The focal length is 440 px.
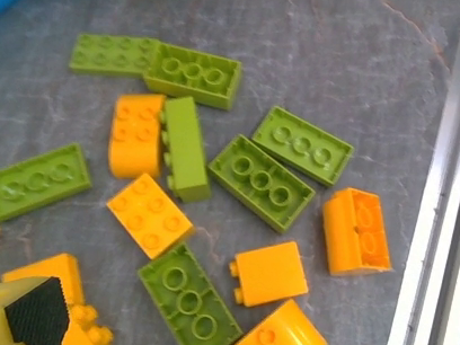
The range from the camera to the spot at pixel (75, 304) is 0.269 m.
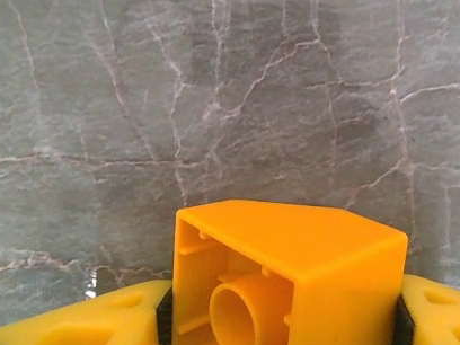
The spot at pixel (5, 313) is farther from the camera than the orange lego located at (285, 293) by 0.025 m.
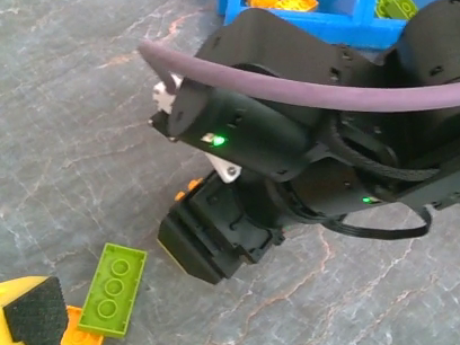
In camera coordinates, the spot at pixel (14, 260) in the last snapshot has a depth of 0.351 m.
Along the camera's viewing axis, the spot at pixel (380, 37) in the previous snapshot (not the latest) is 0.081 m out.
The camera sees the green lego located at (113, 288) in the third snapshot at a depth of 0.335 m.
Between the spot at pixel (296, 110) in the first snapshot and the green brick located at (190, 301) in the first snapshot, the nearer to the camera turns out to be the green brick located at (190, 301) in the first snapshot.
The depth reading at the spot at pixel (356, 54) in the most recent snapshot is 0.206 m.
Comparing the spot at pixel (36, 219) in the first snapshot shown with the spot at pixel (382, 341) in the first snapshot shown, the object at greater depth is the spot at pixel (36, 219) in the first snapshot shown.
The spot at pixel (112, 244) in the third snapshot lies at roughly 0.368 m from the camera.
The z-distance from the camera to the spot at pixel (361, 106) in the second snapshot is 0.085 m.
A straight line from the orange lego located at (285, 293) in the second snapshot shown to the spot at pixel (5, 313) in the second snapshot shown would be 0.062 m long.
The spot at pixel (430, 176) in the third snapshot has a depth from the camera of 0.175 m.
